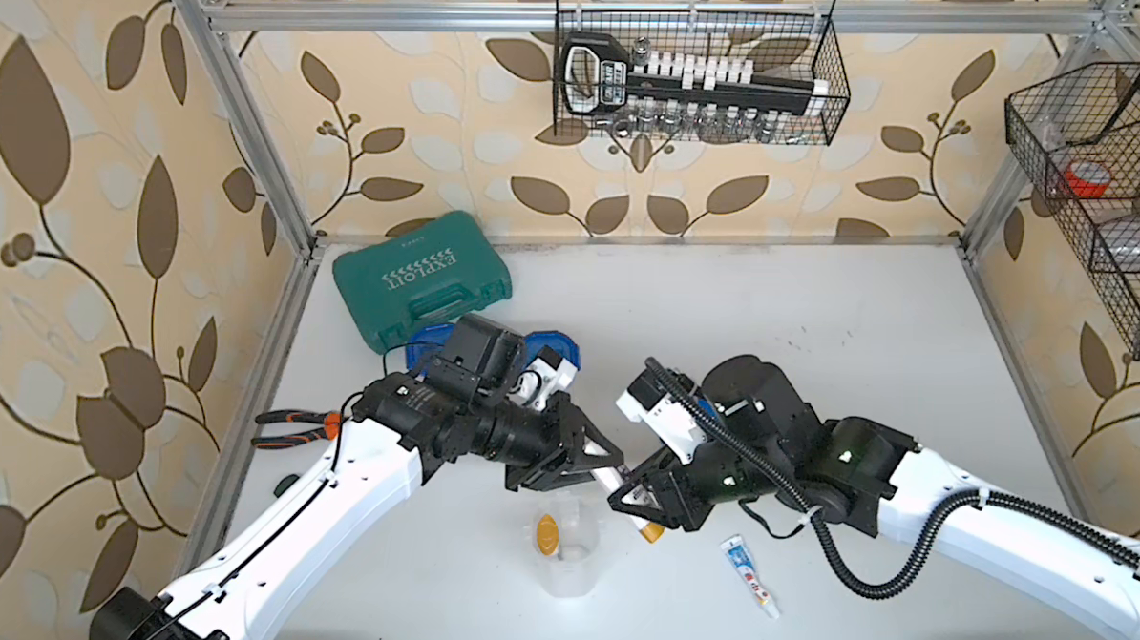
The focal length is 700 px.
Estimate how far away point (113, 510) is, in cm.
80.6
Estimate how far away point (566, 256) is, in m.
1.225
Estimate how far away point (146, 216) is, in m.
0.849
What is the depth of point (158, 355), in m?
0.882
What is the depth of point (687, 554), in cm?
89.2
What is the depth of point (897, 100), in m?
1.052
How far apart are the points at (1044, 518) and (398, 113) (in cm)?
96.3
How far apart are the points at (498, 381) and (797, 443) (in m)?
0.265
